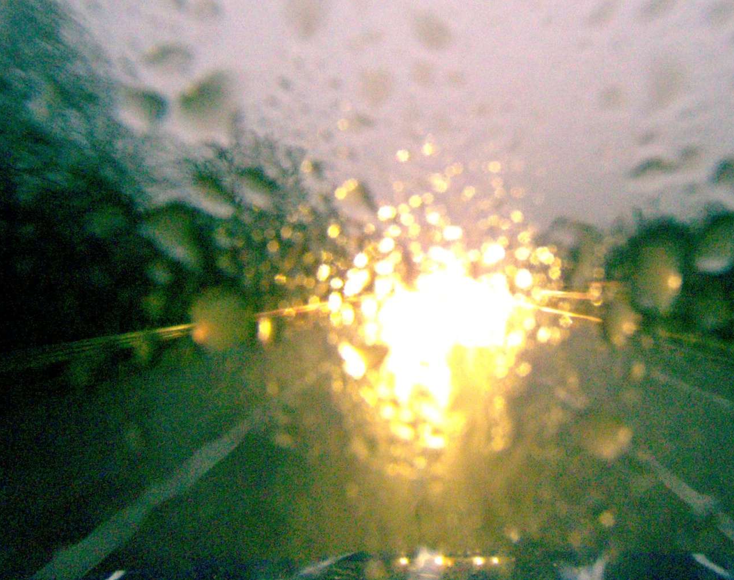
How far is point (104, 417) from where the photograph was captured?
25.4 feet

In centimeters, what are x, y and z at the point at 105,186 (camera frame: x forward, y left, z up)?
(3446, 1583, 636)

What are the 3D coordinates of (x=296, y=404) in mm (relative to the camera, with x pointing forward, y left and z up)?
(7790, 985, -1662)

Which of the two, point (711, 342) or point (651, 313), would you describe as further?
point (651, 313)

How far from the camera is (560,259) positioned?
95.9 feet

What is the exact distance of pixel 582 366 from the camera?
941 cm

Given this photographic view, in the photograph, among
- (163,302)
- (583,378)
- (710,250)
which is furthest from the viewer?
(710,250)

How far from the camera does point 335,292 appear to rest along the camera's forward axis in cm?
5608

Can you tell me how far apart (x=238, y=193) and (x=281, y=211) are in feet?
30.6

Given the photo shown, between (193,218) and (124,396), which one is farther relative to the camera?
(193,218)

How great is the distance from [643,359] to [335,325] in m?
14.7

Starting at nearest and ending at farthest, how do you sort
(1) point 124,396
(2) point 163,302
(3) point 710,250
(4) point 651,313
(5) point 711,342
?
(1) point 124,396
(5) point 711,342
(4) point 651,313
(2) point 163,302
(3) point 710,250

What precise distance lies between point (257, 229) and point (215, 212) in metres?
9.07

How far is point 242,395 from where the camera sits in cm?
869

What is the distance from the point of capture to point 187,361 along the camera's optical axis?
42.9 ft

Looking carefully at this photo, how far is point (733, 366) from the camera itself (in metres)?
8.47

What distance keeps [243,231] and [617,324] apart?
4585 centimetres

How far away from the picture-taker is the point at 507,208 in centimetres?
276

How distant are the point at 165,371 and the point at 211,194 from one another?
170ft

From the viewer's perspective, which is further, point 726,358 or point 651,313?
point 651,313

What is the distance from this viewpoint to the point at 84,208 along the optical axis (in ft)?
119

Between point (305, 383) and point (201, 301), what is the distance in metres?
16.2

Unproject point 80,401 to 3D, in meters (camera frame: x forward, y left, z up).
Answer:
(9.03, 4.52, -1.77)
